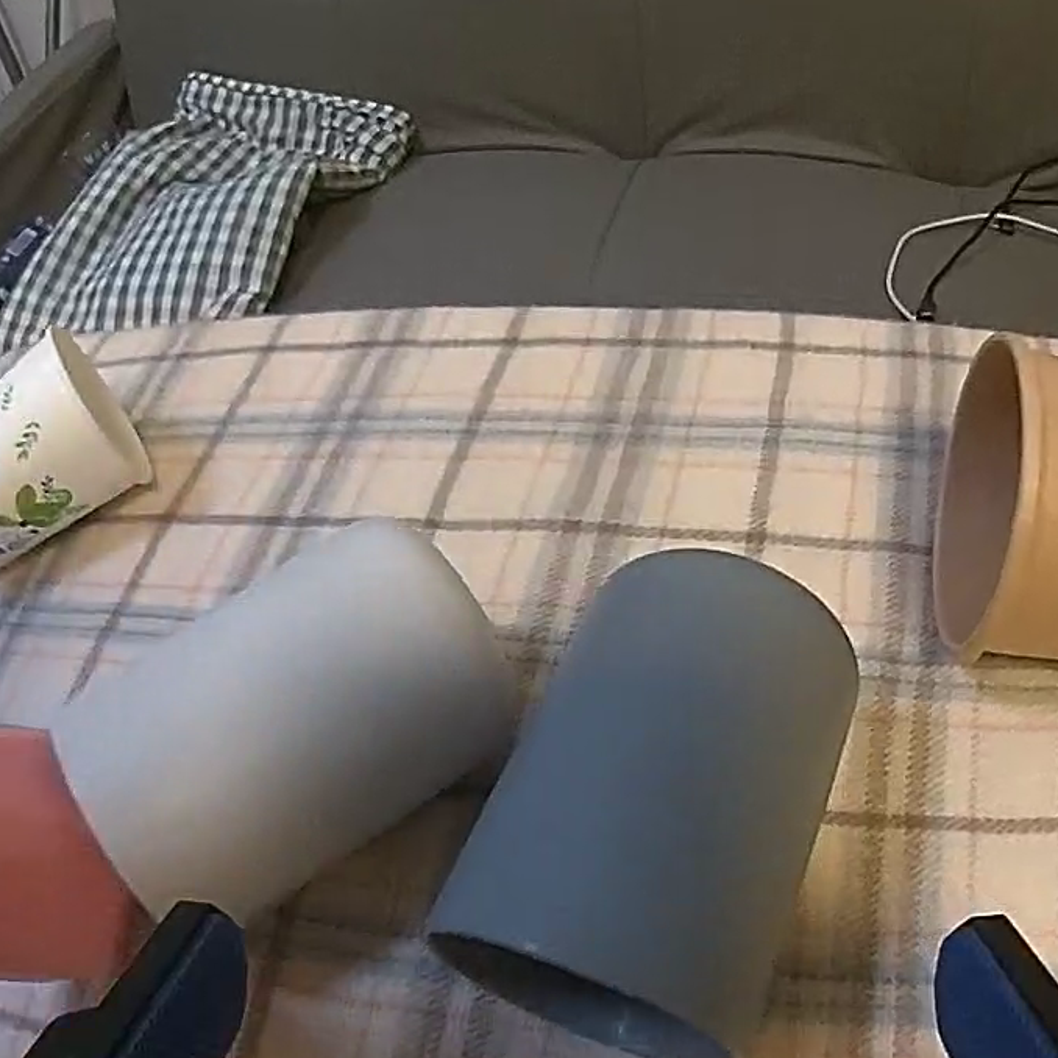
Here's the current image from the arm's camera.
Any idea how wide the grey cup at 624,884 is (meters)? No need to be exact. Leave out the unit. 0.07
